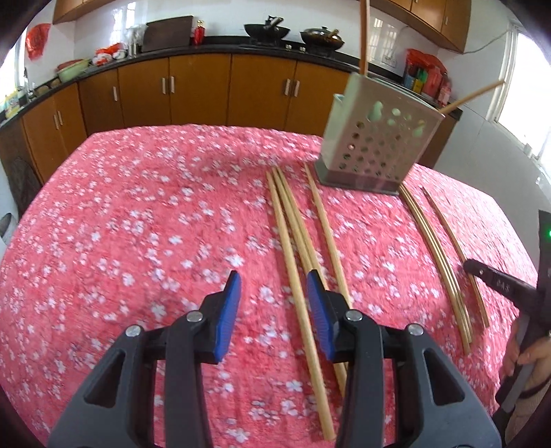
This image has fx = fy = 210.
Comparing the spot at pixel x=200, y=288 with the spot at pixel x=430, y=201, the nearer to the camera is the spot at pixel x=200, y=288.
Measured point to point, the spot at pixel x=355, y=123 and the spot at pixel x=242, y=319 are twenty-one centimetres apart.
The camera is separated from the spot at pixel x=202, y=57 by eighty-eight centimetres.
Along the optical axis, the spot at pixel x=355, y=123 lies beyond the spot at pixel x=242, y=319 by six centimetres.
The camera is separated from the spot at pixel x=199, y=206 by twenty centimetres.
